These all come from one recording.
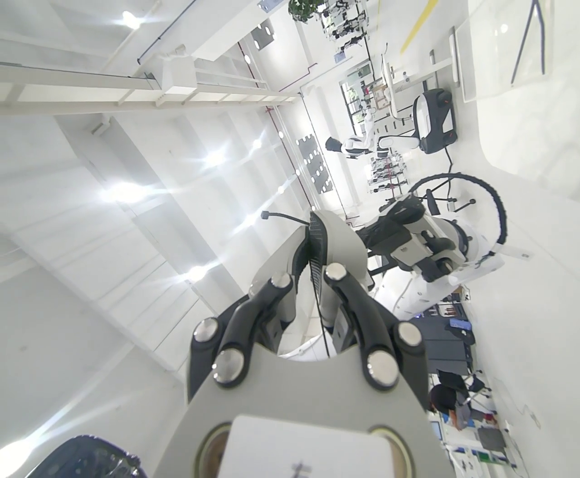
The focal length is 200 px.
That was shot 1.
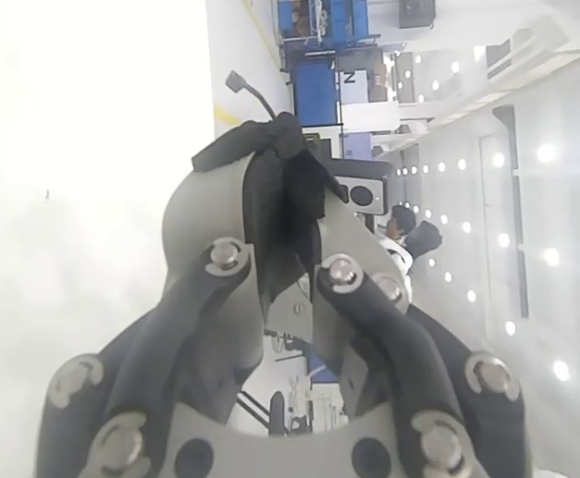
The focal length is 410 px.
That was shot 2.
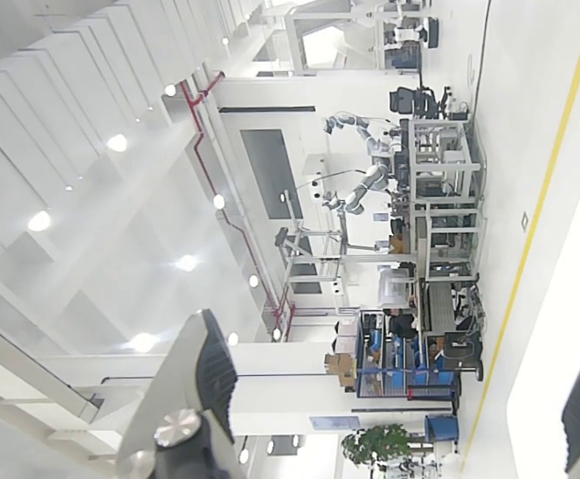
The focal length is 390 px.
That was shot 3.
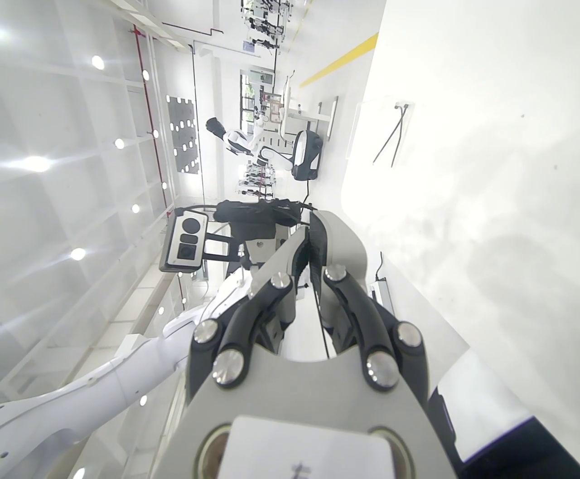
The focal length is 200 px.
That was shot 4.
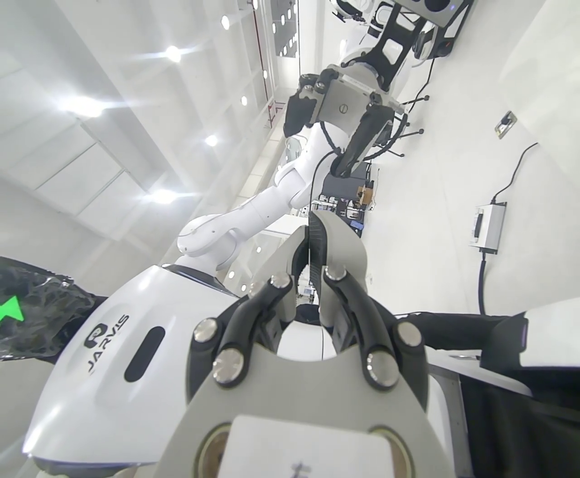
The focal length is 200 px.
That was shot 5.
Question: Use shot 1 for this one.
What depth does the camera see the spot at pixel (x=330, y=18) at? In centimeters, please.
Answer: 488

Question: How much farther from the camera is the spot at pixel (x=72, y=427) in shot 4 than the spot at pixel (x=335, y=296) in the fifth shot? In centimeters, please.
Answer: 22

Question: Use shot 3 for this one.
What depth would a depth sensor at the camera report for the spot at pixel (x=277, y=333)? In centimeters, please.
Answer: 651

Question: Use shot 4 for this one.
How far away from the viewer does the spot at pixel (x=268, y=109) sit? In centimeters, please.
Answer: 252

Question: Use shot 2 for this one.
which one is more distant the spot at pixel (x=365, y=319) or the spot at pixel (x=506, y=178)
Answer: spot at pixel (x=506, y=178)

